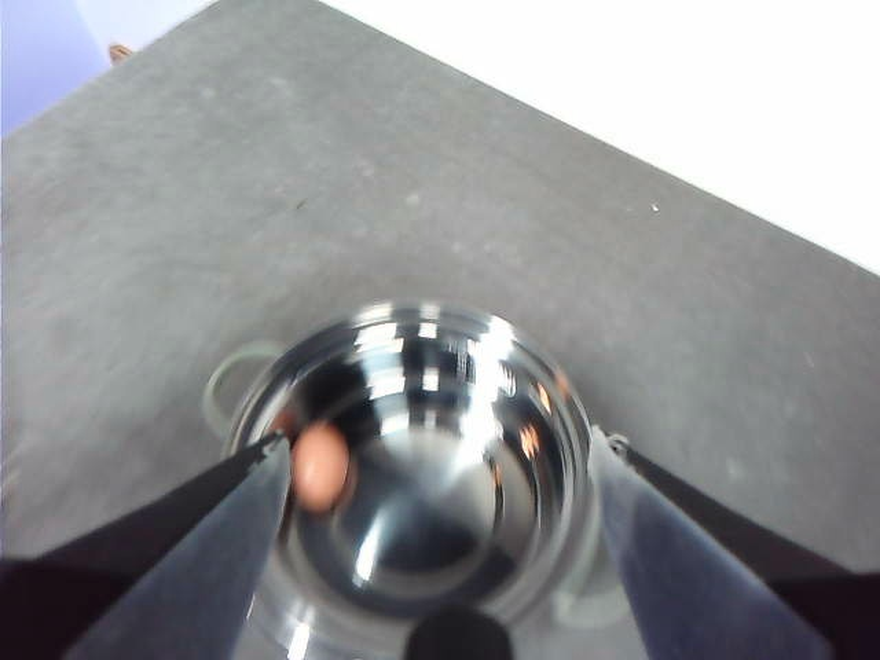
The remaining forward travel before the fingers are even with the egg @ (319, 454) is 0.244 m.
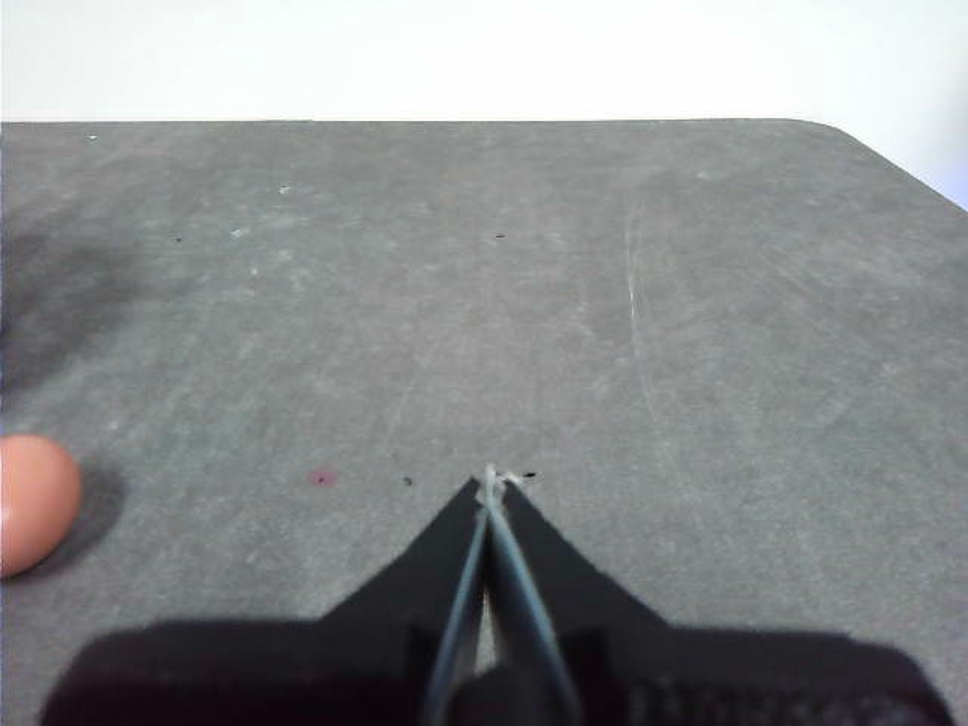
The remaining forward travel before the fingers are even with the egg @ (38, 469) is 0.100 m.
